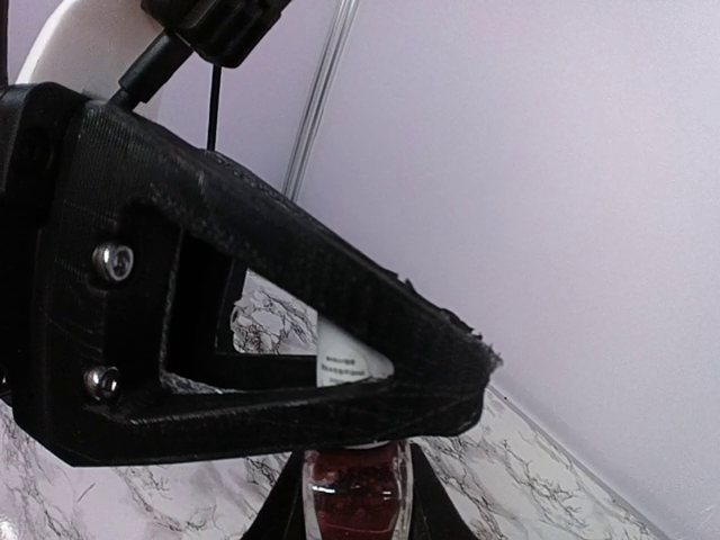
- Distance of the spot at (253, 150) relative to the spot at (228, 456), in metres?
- That's roughly 0.812 metres.
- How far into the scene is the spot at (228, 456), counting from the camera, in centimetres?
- Maybe 6.2 centimetres.
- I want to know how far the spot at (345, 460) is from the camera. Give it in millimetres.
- 71 millimetres from the camera.
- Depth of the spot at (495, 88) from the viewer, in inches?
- It's roughly 22.1 inches from the lens.
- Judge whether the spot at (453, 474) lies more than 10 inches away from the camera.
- yes
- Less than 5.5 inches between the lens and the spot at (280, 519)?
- yes
